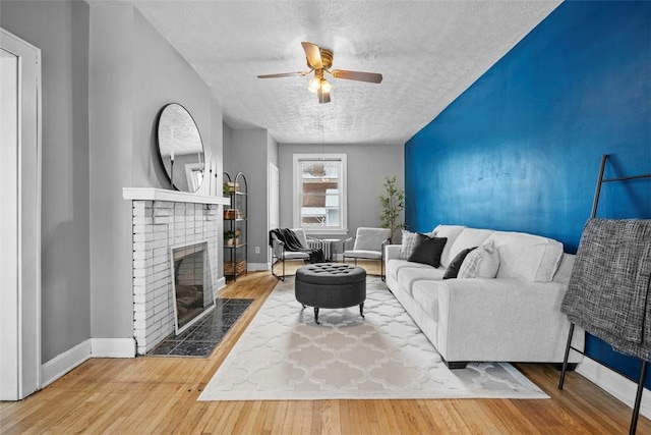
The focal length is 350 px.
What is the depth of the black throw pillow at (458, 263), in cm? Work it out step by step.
Edge pixels: (443, 279), (477, 247)
Real size ≈ 42.0 cm
Size in the image = √((477 - 443)² + (279 - 247)²) = 47 px
Distance from the camera = focal length · real size / size in the image = 350 · 42.0 / 47 = 312.8 cm
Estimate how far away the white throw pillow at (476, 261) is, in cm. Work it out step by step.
Edge pixels: (461, 264), (499, 263)
Real size ≈ 30.5 cm
Size in the image = √((499 - 461)² + (264 - 263)²) = 38 px
Distance from the camera = focal length · real size / size in the image = 350 · 30.5 / 38 = 280.9 cm
